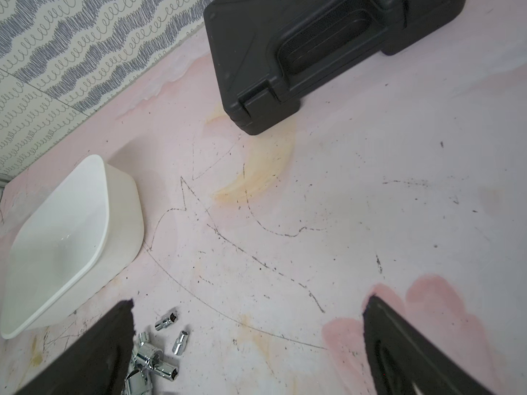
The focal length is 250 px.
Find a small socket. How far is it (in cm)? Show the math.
Location: (170, 318)
Edge pixels: (155, 329), (176, 313)
Size in pixels = sqrt((176 - 155)**2 + (329 - 313)**2) = 26 px
True size ~ 3.0 cm
Distance from the camera = focal length * true size / size in pixels = 250 * 3.0 / 26 = 28.8 cm
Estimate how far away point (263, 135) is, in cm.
29.8
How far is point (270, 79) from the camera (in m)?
0.24
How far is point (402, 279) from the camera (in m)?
0.18
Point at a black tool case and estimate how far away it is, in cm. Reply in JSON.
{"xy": [305, 15], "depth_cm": 23.8}
